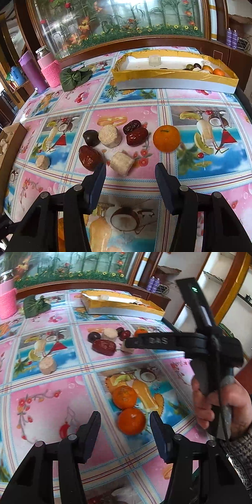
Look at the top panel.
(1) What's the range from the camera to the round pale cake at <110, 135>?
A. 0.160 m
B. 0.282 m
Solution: A
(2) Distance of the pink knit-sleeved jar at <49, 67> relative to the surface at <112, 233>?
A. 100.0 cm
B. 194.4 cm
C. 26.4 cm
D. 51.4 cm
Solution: D
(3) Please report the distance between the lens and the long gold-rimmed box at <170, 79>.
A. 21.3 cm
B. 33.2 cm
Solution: A
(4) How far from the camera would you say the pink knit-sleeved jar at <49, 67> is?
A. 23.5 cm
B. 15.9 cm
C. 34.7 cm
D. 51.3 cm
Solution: C
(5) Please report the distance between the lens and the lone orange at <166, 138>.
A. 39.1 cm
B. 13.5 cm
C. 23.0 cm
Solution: B
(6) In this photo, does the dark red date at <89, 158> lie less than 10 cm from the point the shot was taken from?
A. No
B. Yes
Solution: A
